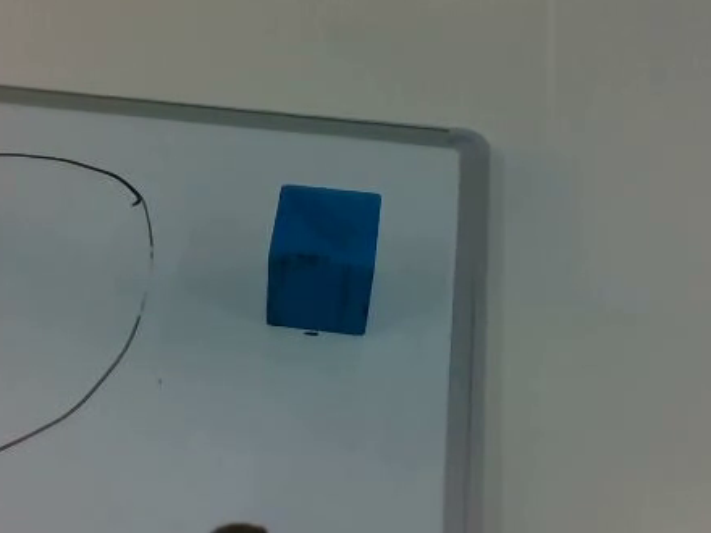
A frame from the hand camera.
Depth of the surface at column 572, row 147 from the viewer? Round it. About 23 inches.
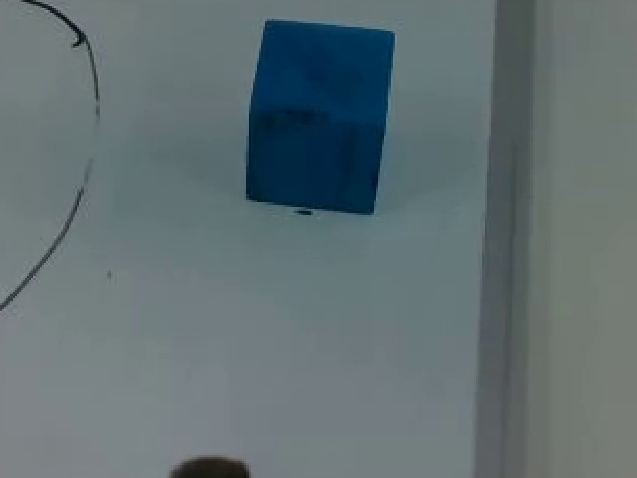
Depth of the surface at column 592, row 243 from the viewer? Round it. About 19 inches.
